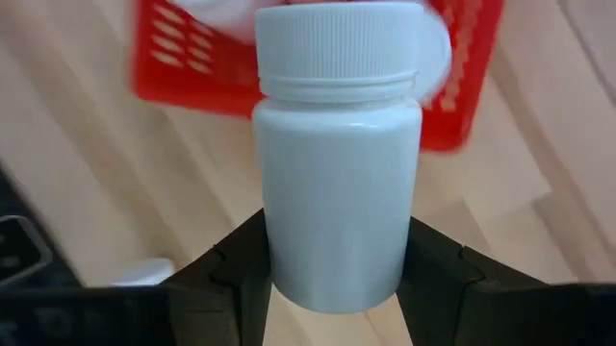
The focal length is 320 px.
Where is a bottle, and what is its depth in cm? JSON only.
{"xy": [337, 119], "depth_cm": 6.1}
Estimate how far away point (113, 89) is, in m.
0.209
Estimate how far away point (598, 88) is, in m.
0.161
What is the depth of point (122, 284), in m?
0.191
